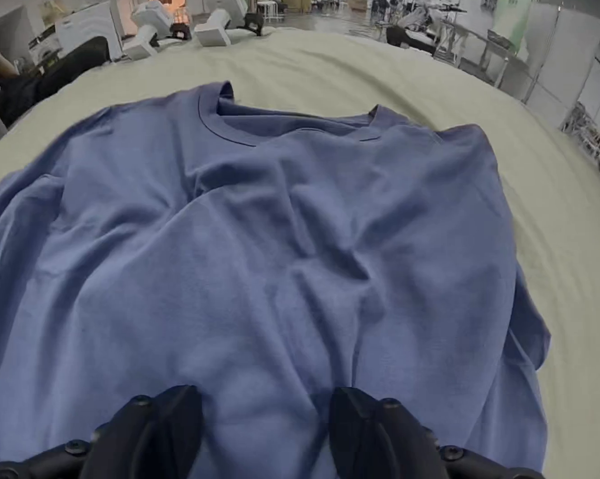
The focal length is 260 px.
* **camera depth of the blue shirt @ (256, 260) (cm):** 16.2
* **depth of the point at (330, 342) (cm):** 13.9
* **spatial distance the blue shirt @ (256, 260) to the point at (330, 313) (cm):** 5.7
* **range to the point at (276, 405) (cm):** 11.7
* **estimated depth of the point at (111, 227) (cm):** 16.7
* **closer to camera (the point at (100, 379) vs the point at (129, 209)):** point at (100, 379)
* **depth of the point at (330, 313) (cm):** 14.5
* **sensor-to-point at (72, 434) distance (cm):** 8.4
